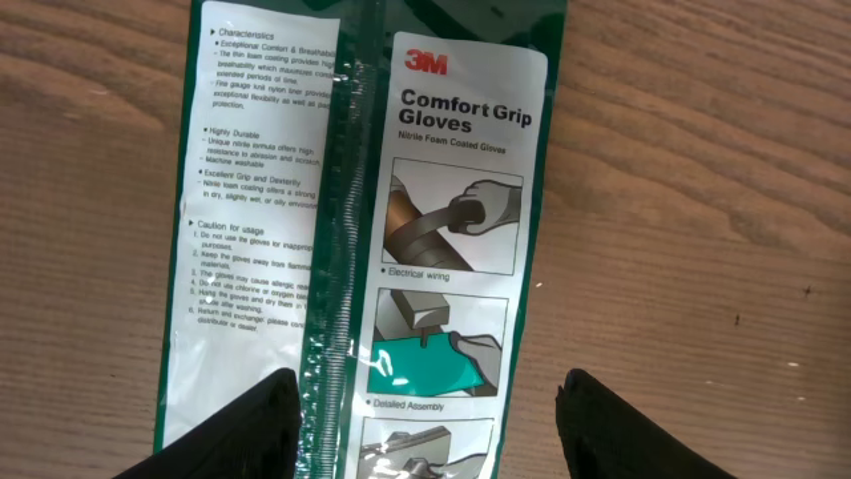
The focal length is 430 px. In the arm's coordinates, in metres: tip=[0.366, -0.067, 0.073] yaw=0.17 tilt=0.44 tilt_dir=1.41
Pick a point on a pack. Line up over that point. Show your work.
Pack: pixel (374, 101)
Going straight down, the gripper lands at: (400, 324)
Gap right in the image ≈ -0.010 m
Gap up in the image ≈ 0.080 m
Image right, in the arm's axes = (cos(yaw), sin(yaw)) = (cos(0.17), sin(0.17)) = (0.986, 0.169)
Image up, in the arm's axes = (-sin(yaw), cos(yaw)) = (-0.169, 0.986)
Move = gap right × image right + gap up × image up = -0.010 × (0.986, 0.169) + 0.080 × (-0.169, 0.986) = (-0.023, 0.077) m
New position = tip + move = (0.366, -0.067) + (-0.023, 0.077) = (0.343, 0.010) m
Distance to move = √((-0.023)² + 0.077²) = 0.080 m
Lined up already (within 0.02 m)? 0.080 ≥ 0.02, so no
